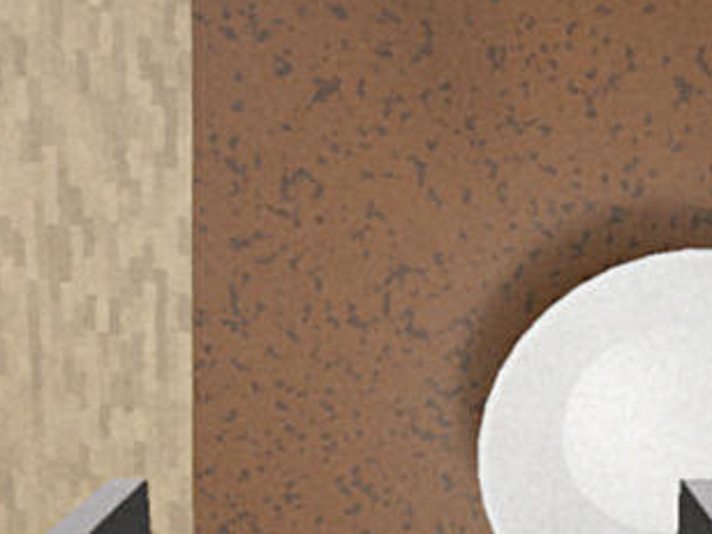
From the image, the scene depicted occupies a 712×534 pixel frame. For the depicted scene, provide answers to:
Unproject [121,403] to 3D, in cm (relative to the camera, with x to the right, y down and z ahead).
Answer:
(-44.7, 26.3, 125.4)

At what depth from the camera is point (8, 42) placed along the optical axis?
113.0 cm

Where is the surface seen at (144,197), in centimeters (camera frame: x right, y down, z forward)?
(-37.9, -13.0, 115.2)

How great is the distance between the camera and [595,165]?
0.698ft

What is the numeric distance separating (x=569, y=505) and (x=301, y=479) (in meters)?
0.11

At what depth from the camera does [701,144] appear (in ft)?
0.67

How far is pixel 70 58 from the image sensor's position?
111.8 cm

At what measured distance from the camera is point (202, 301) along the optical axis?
0.25 metres

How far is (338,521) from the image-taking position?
0.26 m

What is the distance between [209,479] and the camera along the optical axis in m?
0.27

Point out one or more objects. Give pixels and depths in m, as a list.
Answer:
- plate (690, 405): 0.223 m

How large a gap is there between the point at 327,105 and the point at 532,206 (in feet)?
0.29

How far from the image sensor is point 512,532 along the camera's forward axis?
22.7 centimetres
